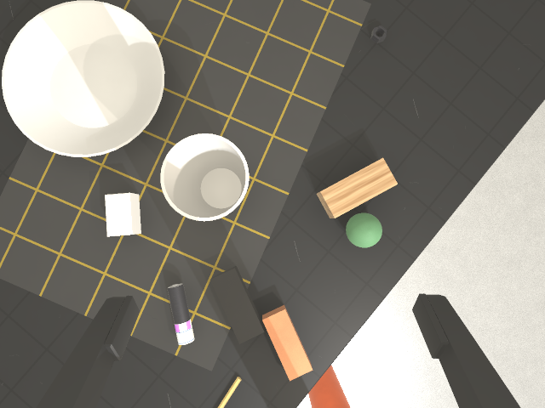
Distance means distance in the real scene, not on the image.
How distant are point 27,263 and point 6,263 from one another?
0.025 m

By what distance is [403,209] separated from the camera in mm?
371

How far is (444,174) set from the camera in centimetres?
37.4

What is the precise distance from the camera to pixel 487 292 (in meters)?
1.202

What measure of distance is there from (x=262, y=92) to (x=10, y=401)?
467mm

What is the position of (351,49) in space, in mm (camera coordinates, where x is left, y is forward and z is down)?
(-98, 380, -192)

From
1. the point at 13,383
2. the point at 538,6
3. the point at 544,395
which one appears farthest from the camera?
the point at 544,395

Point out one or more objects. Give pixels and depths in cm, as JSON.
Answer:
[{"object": "plate", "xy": [83, 78], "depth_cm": 36.8}, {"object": "cup", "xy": [204, 177], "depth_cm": 36.4}, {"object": "block", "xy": [357, 189], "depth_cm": 34.4}, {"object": "battery", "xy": [180, 314], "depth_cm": 34.2}, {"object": "ball", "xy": [364, 229], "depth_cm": 33.0}]

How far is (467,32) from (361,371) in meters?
1.175

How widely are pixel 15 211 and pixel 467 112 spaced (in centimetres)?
56.0

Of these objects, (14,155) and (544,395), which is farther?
(544,395)

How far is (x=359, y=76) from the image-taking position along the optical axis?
1.243 ft

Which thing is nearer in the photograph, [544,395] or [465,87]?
[465,87]

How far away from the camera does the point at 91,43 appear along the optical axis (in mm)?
370

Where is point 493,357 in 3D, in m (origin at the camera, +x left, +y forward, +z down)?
(-0.861, 1.189, 0.599)

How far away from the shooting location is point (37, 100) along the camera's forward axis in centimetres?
36.0

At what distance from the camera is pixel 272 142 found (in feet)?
1.221

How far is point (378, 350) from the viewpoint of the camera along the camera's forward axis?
3.879 ft
